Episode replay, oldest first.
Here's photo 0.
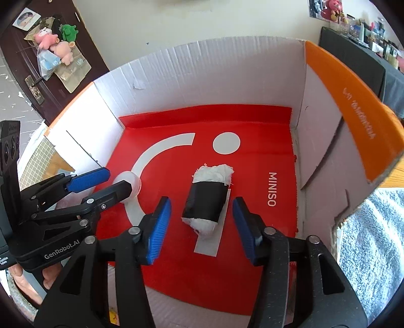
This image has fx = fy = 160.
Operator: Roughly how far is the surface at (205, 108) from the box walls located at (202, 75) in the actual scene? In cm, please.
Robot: 4.3
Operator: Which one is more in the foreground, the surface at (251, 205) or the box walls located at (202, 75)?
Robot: surface at (251, 205)
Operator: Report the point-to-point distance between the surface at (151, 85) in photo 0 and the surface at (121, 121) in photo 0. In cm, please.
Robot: 10.1
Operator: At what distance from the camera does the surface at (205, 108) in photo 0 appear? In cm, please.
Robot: 18.2
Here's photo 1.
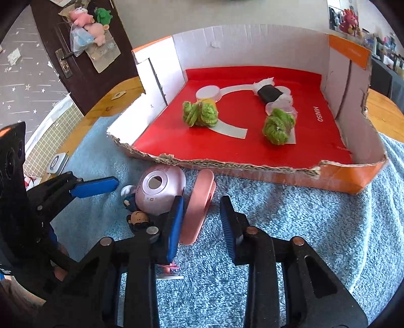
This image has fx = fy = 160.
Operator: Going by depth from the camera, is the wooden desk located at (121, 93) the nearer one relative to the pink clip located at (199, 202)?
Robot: No
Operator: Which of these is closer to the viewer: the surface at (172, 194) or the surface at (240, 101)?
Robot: surface at (172, 194)
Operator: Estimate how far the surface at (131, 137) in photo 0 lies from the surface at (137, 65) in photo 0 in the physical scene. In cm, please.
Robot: 11.6
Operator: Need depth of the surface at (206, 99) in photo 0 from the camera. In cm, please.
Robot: 17.3
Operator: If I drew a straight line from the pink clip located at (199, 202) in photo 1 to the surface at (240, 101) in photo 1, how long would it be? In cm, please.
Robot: 16.0
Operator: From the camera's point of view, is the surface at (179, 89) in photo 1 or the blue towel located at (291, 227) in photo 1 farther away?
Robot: surface at (179, 89) in photo 1
